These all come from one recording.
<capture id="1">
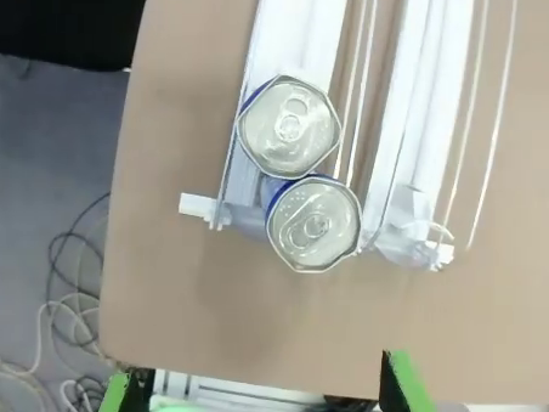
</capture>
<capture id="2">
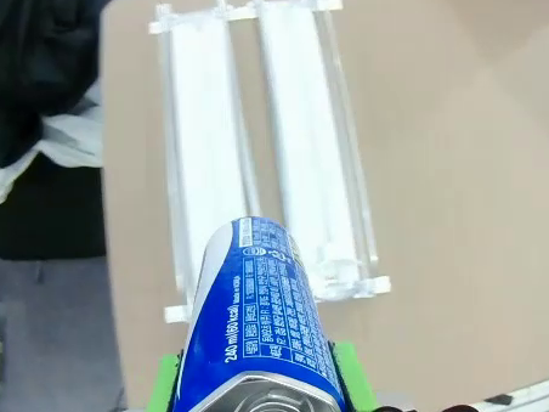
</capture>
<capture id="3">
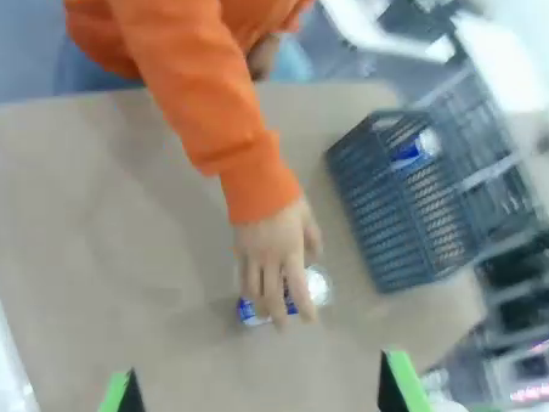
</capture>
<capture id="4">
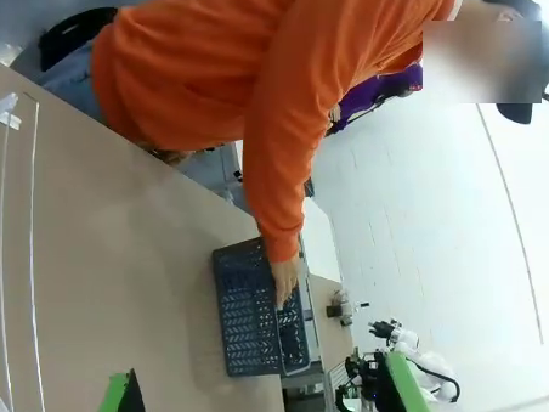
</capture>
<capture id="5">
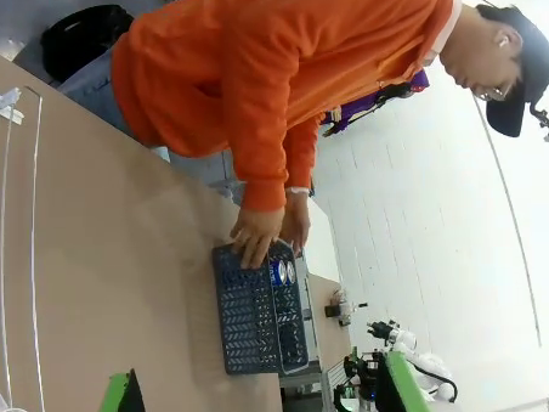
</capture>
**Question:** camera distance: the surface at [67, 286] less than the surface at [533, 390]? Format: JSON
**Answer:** {"answer": true}

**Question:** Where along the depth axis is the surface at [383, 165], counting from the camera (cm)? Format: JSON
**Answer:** {"answer_cm": 487.7}

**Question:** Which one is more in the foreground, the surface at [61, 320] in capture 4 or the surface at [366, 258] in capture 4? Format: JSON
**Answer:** {"answer": "surface at [61, 320] in capture 4"}

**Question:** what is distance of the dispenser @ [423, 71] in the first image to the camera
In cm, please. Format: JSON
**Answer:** {"answer_cm": 35.3}

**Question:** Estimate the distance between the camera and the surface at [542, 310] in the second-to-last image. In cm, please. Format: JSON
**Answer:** {"answer_cm": 372.8}

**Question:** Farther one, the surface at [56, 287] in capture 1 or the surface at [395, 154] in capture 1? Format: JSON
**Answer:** {"answer": "surface at [56, 287] in capture 1"}

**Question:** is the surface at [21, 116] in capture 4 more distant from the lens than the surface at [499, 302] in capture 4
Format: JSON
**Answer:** {"answer": false}

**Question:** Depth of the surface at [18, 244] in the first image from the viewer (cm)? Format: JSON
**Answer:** {"answer_cm": 125.2}

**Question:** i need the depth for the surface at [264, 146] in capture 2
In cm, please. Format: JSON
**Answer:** {"answer_cm": 50.3}

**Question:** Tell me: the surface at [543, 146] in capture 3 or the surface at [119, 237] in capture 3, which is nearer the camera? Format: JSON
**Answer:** {"answer": "surface at [119, 237] in capture 3"}

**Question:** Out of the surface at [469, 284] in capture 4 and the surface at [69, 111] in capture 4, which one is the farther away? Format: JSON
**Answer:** {"answer": "surface at [469, 284] in capture 4"}

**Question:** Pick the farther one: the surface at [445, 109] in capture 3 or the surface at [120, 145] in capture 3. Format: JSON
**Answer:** {"answer": "surface at [445, 109] in capture 3"}

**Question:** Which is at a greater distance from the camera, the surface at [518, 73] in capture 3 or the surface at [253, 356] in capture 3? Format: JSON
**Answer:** {"answer": "surface at [518, 73] in capture 3"}

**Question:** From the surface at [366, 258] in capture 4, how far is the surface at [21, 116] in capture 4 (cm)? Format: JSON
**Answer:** {"answer_cm": 443.2}

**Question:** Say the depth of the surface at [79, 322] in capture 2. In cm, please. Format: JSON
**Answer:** {"answer_cm": 133.6}

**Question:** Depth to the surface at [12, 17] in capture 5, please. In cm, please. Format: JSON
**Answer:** {"answer_cm": 154.1}

